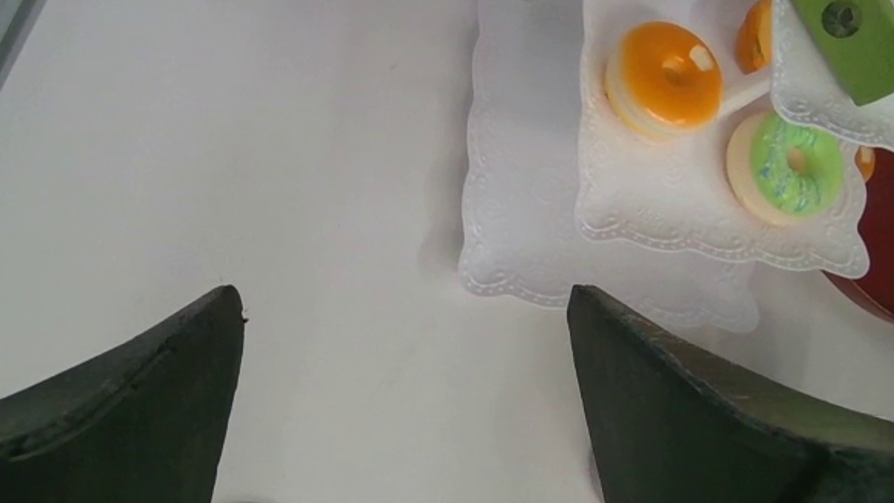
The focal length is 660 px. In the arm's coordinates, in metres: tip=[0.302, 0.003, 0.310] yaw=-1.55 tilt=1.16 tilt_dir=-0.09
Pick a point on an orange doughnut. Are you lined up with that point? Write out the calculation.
Orange doughnut: pixel (664, 81)
Going straight down, the gripper lands at: (295, 367)
Gap right in the image ≈ 0.179 m
Gap up in the image ≈ 0.147 m
Image right, in the arm's axes = (cos(yaw), sin(yaw)) = (cos(-1.55), sin(-1.55)) = (0.021, -1.000)
Image up, in the arm's axes = (-sin(yaw), cos(yaw)) = (1.000, 0.021)
Move = gap right * image right + gap up * image up = 0.179 * (0.021, -1.000) + 0.147 * (1.000, 0.021) = (0.151, -0.176) m
Target = tip + move = (0.302, 0.003) + (0.151, -0.176) = (0.453, -0.173) m
Length of the move = sqrt(0.151^2 + (-0.176)^2) = 0.232 m
Lined up (within 0.02 m)? 0.232 >= 0.02, so no
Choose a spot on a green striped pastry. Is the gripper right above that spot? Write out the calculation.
Green striped pastry: pixel (879, 34)
Going straight down, the gripper lands at: (295, 367)
Gap right in the image ≈ 0.191 m
Gap up in the image ≈ 0.112 m
Image right, in the arm's axes = (cos(yaw), sin(yaw)) = (cos(-1.55), sin(-1.55)) = (0.021, -1.000)
Image up, in the arm's axes = (-sin(yaw), cos(yaw)) = (1.000, 0.021)
Move = gap right * image right + gap up * image up = 0.191 * (0.021, -1.000) + 0.112 * (1.000, 0.021) = (0.116, -0.189) m
Target = tip + move = (0.302, 0.003) + (0.116, -0.189) = (0.418, -0.186) m
Length of the move = sqrt(0.116^2 + (-0.189)^2) = 0.222 m
Lined up (within 0.02 m)? 0.222 >= 0.02, so no
